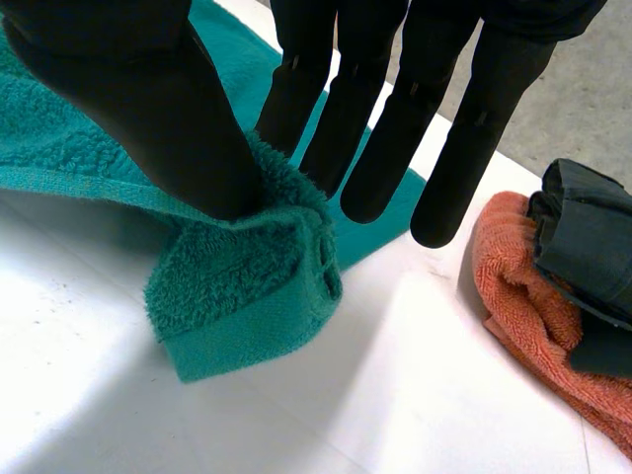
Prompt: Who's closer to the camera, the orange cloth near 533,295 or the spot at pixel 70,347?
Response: spot at pixel 70,347

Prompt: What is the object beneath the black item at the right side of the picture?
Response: An orange cloth

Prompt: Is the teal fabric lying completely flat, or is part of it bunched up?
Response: Part of it is bunched up

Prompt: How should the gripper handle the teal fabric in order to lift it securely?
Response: Pinch it firmly between the fingers

